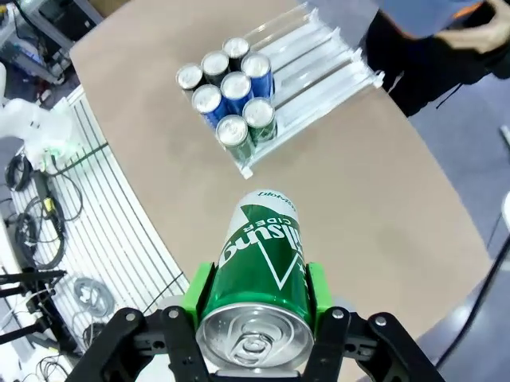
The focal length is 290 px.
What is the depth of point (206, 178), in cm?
59.5
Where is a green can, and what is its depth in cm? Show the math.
Position in the image: (257, 111)
Edges: (248, 124), (274, 114)
Apparent span = √((274 - 248)² + (124 - 114)²) = 28 px
True span ≈ 4.5 cm
Distance = focal length · true span / apparent span = 290 · 4.5 / 28 = 46.6 cm
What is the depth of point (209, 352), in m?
0.106
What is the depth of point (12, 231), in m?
0.774
